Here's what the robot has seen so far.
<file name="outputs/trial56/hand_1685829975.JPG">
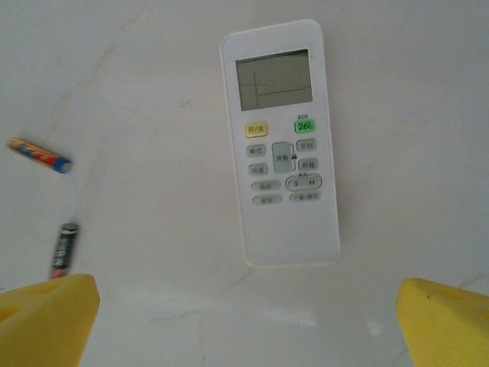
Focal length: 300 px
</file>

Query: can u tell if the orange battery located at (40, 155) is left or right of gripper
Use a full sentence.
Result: From the hand's current position, the orange battery located at (40, 155) is to the left.
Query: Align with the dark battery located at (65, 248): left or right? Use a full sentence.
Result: To bring the tool in line with the dark battery located at (65, 248), nudge it left.
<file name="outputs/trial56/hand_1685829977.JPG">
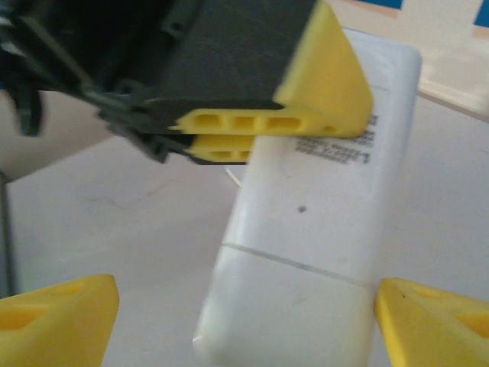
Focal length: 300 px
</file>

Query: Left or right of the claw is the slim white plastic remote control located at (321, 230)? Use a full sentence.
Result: In the photo, the slim white plastic remote control located at (321, 230) is found to the right of the gripper.
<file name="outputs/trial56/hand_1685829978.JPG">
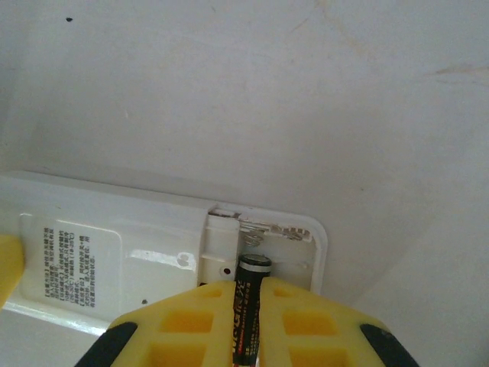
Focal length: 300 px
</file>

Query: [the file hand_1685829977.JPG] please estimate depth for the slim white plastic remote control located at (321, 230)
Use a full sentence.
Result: The slim white plastic remote control located at (321, 230) is at a depth of 0.092 m.
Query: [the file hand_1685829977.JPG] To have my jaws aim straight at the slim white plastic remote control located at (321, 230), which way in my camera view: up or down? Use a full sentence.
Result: Seen from the hand camera, aiming at the slim white plastic remote control located at (321, 230) calls for a shift up.
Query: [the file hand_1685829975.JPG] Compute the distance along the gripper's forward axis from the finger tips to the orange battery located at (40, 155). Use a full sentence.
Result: Along the gripper's pointing direction, the orange battery located at (40, 155) lies ahead of the fingertips by 0.115 m.
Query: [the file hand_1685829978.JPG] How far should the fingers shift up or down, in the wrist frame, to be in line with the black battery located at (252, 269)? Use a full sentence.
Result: In the gripper's frame, the black battery located at (252, 269)'s up/down displacement from the approach line is 0.011 m up.
